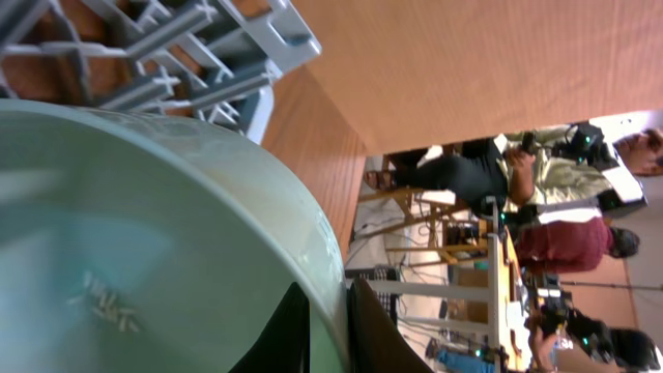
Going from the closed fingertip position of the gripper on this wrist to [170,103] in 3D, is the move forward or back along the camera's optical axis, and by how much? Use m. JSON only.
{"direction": "forward", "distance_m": 0.145}

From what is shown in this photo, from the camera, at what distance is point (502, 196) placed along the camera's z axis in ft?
4.88

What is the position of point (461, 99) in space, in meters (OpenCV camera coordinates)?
(0.165, -0.106, 0.416)

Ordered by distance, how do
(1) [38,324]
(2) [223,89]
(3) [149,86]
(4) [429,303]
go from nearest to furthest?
(1) [38,324], (3) [149,86], (2) [223,89], (4) [429,303]

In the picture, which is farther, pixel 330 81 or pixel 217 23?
pixel 330 81

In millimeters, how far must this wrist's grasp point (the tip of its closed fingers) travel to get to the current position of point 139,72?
214

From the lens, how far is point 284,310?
0.255 feet

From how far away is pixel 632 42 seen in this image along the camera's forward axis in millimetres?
315

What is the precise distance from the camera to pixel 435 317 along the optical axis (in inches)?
137.72

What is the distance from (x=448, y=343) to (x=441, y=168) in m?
2.65

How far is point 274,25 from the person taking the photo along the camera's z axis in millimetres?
251

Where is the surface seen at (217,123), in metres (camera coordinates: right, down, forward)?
(-0.095, -0.052, 0.287)

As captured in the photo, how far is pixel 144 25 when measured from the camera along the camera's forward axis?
0.23m

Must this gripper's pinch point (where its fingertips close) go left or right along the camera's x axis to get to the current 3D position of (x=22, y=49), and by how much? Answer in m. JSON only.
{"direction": "left", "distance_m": 0.161}

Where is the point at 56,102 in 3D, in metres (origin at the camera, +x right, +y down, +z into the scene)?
(-0.160, -0.049, 0.196)

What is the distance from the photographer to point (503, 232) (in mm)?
1544

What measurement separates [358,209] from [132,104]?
202.5cm

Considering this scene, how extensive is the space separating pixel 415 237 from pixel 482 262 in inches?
26.81

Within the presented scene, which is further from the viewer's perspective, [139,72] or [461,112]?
[461,112]

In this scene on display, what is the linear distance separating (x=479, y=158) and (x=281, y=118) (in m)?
1.40

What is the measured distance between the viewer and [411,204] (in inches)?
87.15

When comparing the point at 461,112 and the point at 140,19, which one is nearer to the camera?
the point at 140,19

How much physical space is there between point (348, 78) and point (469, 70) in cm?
14.2

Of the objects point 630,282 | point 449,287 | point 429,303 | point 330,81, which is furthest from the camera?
point 429,303

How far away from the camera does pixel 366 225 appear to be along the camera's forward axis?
7.453 ft

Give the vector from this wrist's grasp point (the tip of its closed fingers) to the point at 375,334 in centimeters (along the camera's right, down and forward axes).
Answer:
(1.0, -0.4, -2.6)

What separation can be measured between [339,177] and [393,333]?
15.40 inches
